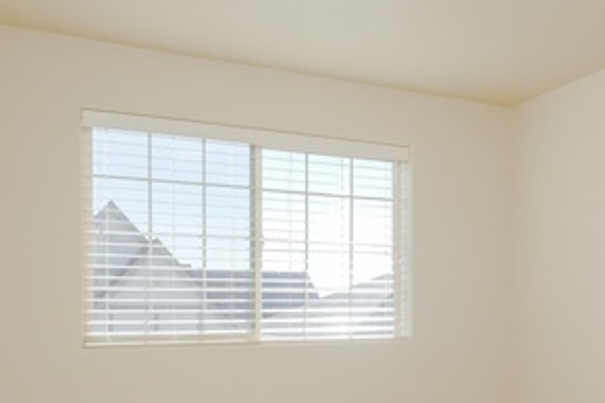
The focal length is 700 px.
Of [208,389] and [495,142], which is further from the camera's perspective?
[495,142]

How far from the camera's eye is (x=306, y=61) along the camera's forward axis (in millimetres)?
3986

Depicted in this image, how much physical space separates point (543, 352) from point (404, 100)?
1.81m

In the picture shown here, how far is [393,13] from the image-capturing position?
3292mm

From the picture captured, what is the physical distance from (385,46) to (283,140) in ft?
2.69

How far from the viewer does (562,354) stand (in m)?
4.01

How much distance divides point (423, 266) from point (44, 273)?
6.88 feet

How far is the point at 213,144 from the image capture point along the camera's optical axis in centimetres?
404

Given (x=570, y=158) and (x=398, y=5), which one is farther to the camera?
(x=570, y=158)

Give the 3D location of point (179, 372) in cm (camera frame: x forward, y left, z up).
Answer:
(378, 63, -91)

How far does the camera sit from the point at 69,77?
12.5 ft

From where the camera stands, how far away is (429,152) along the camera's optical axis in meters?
4.43

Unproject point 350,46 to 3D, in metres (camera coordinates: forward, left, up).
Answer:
(3.73, -0.26, 0.78)

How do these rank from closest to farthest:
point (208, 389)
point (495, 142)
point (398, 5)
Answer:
point (398, 5) < point (208, 389) < point (495, 142)

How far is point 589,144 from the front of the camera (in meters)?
3.94

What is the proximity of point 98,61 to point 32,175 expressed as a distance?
66 cm

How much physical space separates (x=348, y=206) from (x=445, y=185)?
67 centimetres

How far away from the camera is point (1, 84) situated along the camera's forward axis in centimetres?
370

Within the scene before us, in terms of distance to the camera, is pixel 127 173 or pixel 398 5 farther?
pixel 127 173

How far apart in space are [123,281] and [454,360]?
203 cm

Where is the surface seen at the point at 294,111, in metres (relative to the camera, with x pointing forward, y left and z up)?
(4.17, 0.03, 0.51)

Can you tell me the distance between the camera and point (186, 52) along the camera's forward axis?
3966mm

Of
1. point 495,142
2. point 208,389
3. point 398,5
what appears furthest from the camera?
point 495,142
